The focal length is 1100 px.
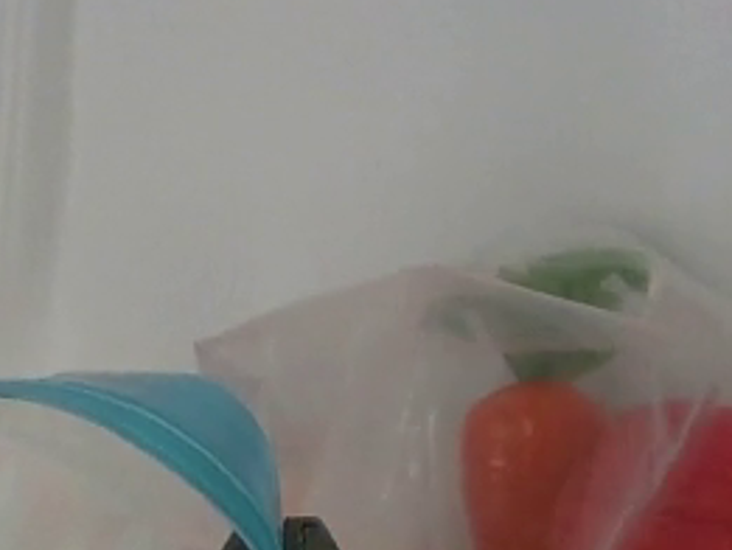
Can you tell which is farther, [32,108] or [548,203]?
[32,108]

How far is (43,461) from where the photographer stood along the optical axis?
42.6 centimetres

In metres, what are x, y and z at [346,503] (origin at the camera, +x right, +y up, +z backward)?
(-0.006, -0.075, -0.354)

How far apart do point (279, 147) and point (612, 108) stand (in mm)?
124

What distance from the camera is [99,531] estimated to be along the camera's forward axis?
15.97 inches

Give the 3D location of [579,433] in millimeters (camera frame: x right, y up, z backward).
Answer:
(61, -46, -318)

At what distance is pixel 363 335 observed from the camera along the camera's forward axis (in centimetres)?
37.8

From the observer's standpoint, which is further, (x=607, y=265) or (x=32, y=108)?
(x=32, y=108)

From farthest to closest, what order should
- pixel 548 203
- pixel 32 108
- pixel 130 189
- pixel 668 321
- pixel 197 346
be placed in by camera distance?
pixel 32 108, pixel 130 189, pixel 197 346, pixel 548 203, pixel 668 321

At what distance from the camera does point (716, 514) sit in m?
0.28

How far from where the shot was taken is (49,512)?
41.8 cm

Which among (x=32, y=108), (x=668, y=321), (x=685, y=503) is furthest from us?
(x=32, y=108)

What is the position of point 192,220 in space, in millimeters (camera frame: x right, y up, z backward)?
(-67, 20, -425)

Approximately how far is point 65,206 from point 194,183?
65 mm

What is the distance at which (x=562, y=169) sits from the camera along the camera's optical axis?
1.198ft

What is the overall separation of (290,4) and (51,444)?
19.5 cm

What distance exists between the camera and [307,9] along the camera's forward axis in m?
0.43

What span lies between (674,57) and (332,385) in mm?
152

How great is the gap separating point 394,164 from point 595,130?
71 mm

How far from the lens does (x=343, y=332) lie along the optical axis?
0.38 m

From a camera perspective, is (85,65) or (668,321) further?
(85,65)

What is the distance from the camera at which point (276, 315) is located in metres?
0.40
